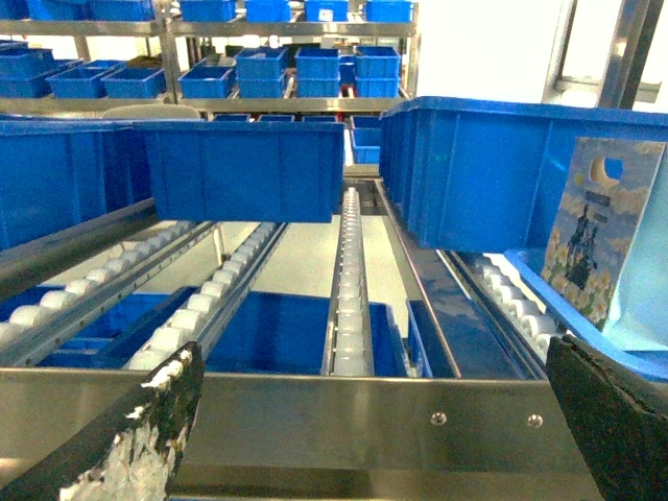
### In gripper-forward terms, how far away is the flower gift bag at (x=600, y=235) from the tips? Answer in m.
~0.223 m

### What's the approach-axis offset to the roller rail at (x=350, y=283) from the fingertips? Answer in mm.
~316 mm

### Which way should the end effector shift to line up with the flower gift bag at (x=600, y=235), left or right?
right

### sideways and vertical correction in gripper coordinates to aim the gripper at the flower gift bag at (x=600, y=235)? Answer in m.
right by 0.194 m / down by 0.082 m

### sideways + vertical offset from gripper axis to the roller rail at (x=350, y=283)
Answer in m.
left by 0.003 m / down by 0.189 m

